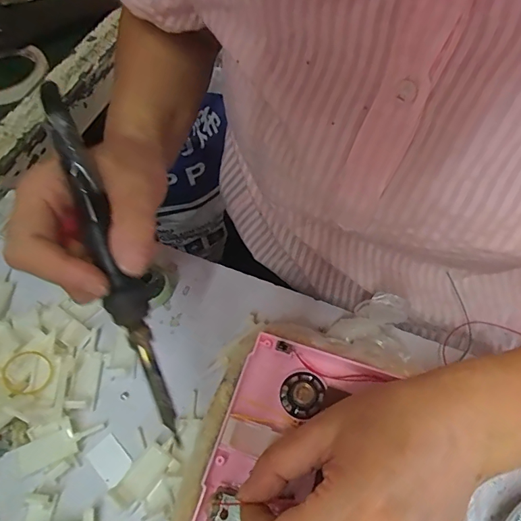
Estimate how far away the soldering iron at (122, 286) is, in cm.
21.6
